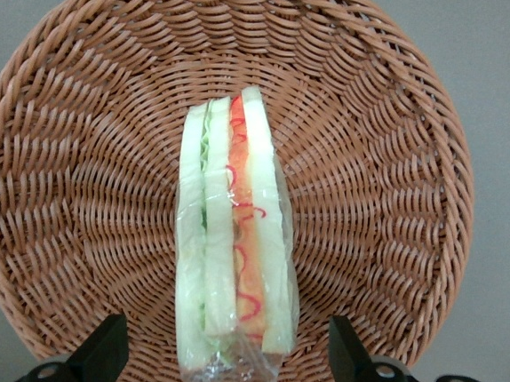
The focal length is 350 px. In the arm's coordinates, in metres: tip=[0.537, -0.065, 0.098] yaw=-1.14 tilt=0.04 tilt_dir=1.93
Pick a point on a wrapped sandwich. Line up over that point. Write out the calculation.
Wrapped sandwich: pixel (234, 242)
Spot straight below the gripper: (231, 321)
Offset right in the image ~ 0.003 m
Offset up in the image ~ 0.040 m
Image right, in the arm's axes = (cos(yaw), sin(yaw)) = (cos(-1.14), sin(-1.14)) = (0.418, -0.909)
Image up, in the arm's axes = (-sin(yaw), cos(yaw)) = (0.909, 0.418)
Move = offset right * image right + offset up * image up = 0.003 * (0.418, -0.909) + 0.040 * (0.909, 0.418) = (0.038, 0.014) m
New position = tip + move = (0.537, -0.065) + (0.038, 0.014) = (0.575, -0.051) m
Length of the move = sqrt(0.038**2 + 0.014**2) = 0.040 m
Lined up to begin with (within 0.02 m)? 0.040 >= 0.02, so no
